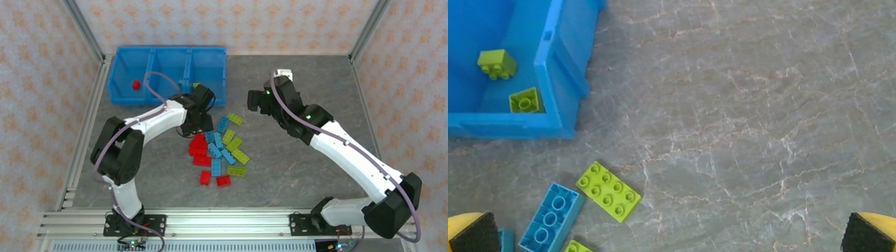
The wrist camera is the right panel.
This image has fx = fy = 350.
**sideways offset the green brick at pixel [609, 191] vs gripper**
It's 2.4 inches left.

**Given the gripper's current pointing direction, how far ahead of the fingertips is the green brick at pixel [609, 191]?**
8.1 inches ahead.

